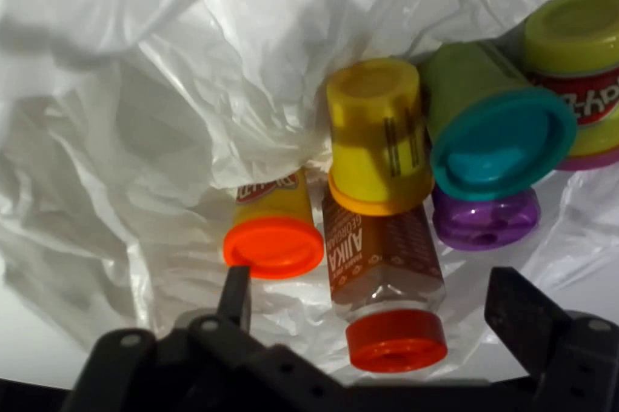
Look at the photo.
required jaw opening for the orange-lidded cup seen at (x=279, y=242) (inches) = 2
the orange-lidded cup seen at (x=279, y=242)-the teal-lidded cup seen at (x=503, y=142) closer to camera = teal-lidded cup
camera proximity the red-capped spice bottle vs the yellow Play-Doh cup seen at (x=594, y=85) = yellow Play-Doh cup
